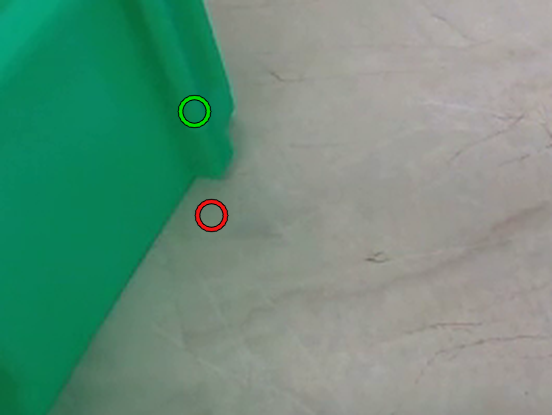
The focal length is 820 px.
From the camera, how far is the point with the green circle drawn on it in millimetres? Close to 208 mm.
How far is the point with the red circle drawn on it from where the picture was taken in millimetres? Looks like 223 mm.
